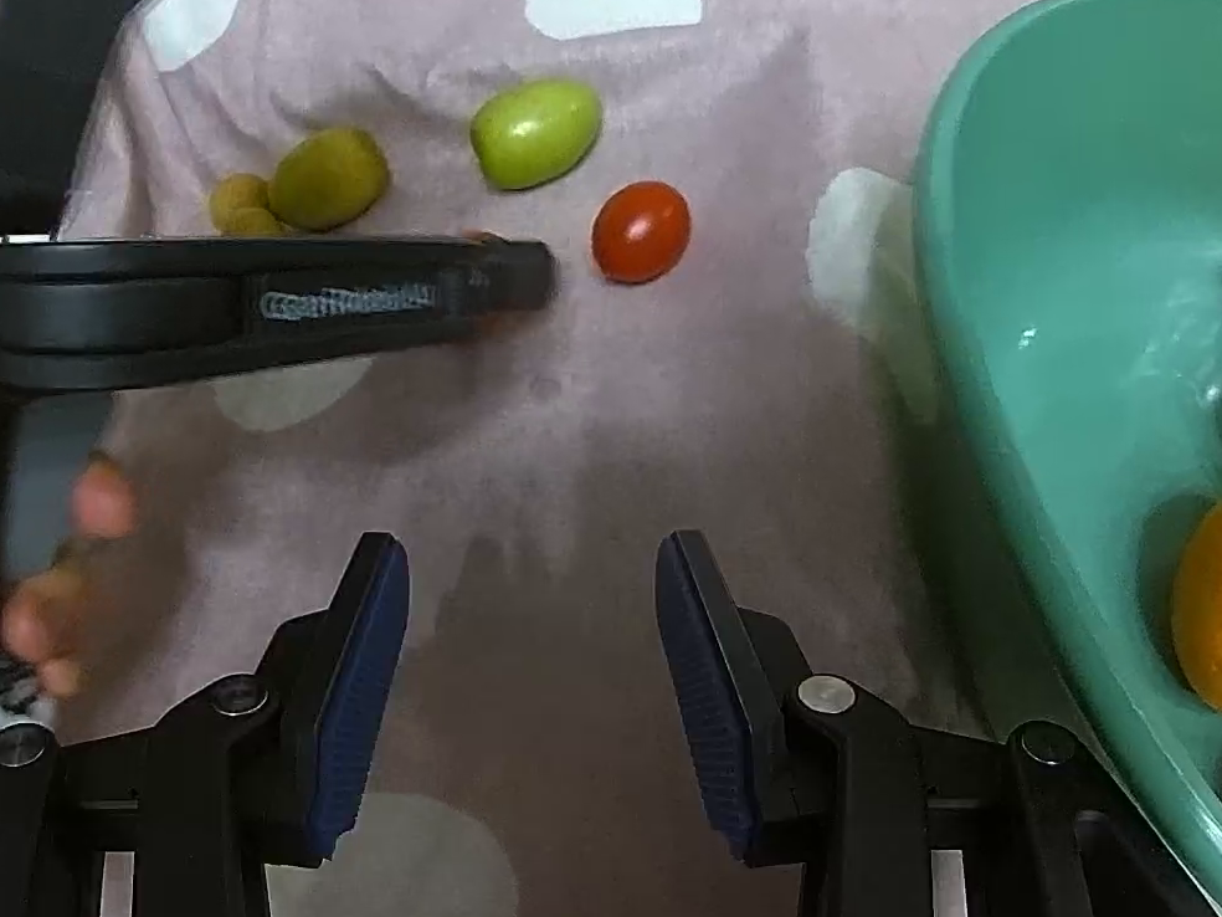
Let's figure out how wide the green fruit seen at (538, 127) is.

0.043 meters

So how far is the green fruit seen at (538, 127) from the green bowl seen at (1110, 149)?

0.171 meters

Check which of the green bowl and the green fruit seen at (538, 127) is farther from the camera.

the green fruit

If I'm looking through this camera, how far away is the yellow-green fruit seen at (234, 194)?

0.281 meters

